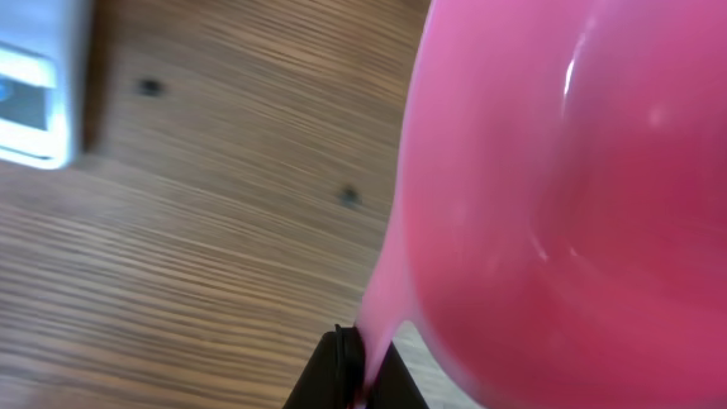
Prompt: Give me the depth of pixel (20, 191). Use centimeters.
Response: ~23.6 centimeters

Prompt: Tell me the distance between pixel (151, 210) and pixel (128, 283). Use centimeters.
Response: ~5.6 centimeters

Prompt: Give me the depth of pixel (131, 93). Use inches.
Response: ~8.6 inches

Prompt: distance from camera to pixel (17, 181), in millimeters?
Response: ~233 millimeters

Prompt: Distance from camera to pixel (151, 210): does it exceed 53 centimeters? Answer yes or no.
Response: no

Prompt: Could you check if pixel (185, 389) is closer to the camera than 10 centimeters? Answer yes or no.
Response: no

